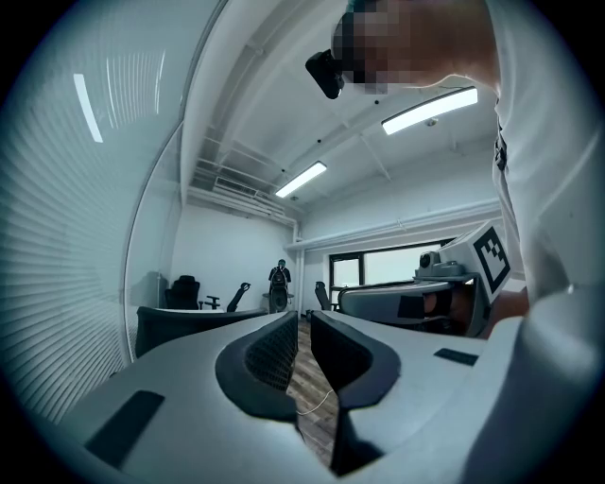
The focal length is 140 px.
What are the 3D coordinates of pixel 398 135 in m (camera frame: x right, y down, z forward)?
(1.575, -1.752, 1.783)

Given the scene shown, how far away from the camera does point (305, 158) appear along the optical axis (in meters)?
2.430

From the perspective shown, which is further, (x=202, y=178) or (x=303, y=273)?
(x=303, y=273)

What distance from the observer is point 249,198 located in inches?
120.17

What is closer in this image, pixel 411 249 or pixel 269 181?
pixel 411 249

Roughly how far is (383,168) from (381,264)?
1.933 meters

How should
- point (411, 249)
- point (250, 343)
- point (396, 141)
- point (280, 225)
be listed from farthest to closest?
point (280, 225) > point (411, 249) > point (396, 141) > point (250, 343)

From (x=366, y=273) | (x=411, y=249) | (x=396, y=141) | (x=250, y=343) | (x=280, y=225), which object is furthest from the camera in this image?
(x=280, y=225)

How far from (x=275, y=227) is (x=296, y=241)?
27.71 inches

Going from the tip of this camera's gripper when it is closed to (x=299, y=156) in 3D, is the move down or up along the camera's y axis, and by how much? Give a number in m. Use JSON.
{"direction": "up", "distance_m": 1.695}

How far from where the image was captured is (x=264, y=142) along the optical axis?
222.3 cm

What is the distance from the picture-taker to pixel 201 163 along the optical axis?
2.378 metres

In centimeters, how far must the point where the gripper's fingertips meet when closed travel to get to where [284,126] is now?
268.5

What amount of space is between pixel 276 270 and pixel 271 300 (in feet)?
2.018

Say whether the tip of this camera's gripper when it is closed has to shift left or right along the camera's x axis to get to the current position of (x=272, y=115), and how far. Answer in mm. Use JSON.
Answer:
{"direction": "left", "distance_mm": 484}

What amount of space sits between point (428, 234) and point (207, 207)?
4.562m

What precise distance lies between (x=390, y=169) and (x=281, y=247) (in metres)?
3.287

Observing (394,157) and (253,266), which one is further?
(253,266)

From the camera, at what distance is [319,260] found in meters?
3.785

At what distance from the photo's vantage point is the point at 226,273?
292.2 centimetres

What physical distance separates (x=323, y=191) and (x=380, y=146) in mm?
1642

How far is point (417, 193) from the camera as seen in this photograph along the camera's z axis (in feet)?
7.199

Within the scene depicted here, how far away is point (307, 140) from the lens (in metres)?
2.190

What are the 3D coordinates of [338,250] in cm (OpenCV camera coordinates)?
(87.5, 22.2, 345.0)

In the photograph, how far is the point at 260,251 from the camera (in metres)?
3.533

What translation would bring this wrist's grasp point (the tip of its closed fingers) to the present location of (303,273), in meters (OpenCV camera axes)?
(0.007, 0.887, 3.926)

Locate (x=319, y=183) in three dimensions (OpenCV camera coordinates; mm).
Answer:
(385, -1331, 3164)
